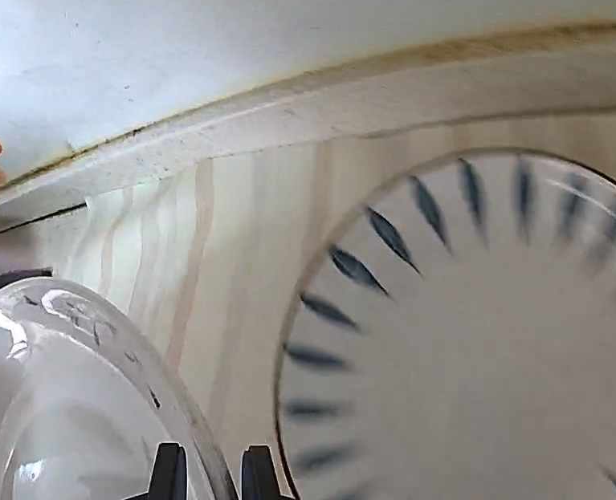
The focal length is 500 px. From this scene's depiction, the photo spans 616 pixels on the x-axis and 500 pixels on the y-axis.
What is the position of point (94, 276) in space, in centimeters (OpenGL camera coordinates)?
(-15.3, -1.7, -33.4)

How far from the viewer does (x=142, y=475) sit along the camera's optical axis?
0.135 meters

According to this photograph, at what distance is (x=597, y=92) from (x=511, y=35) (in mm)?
46

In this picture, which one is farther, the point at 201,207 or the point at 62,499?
the point at 201,207

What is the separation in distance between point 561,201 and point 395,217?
7.7 centimetres

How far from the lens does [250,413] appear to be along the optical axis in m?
0.232

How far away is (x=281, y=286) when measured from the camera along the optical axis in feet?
0.835

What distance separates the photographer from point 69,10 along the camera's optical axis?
19.3 centimetres

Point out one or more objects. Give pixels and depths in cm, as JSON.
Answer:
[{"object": "blue-striped plate", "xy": [503, 396], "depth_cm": 18.3}]

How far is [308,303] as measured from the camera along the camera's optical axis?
221mm

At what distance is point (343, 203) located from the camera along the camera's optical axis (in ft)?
0.840

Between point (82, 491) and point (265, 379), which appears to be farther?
point (265, 379)

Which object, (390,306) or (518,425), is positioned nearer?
(518,425)

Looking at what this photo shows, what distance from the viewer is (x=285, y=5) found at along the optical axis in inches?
7.53

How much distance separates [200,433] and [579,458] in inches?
5.72

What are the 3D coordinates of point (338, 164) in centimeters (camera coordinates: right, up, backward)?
(1.7, 4.6, -26.6)

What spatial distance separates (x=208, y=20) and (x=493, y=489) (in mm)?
228

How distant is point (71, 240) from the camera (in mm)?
367
